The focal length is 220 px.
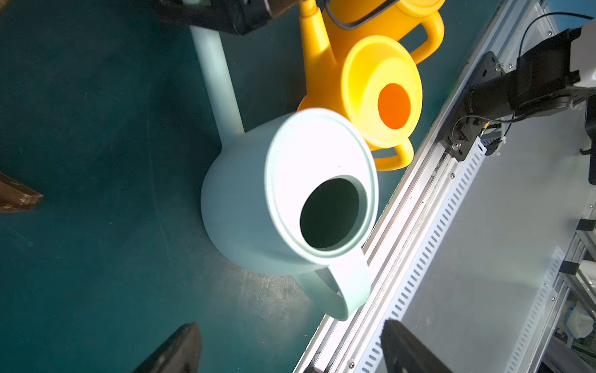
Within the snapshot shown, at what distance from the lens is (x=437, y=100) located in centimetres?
39.9

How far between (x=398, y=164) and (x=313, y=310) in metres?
0.22

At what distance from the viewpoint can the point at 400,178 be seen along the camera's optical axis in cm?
37.3

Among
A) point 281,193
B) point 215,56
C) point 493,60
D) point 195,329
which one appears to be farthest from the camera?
point 493,60

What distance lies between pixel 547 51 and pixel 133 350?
63.6 centimetres

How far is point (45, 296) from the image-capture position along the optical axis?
21.0cm

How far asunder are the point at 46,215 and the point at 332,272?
282 millimetres

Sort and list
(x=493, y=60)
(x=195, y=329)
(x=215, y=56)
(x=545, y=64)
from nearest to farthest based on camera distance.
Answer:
(x=195, y=329)
(x=215, y=56)
(x=545, y=64)
(x=493, y=60)

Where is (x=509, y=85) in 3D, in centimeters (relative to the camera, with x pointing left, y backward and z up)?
(-32.8, -35.5, 14.6)

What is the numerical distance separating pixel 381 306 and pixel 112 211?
0.40 metres

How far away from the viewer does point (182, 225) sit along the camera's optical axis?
255 mm

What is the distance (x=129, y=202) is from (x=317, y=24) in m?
0.26

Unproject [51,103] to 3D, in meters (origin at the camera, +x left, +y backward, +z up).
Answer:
(0.241, -0.212, 0.076)

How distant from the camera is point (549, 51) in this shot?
0.31m

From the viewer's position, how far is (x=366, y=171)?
0.17 m

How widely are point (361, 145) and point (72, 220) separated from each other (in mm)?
289

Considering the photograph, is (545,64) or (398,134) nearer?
(398,134)

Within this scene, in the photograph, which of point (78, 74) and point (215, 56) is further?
point (78, 74)

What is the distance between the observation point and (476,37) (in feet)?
1.40

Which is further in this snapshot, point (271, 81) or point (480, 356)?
point (480, 356)

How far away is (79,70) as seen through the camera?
220 mm

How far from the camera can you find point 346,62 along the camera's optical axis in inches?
7.57

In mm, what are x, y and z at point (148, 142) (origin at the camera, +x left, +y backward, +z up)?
(167, -242, 45)
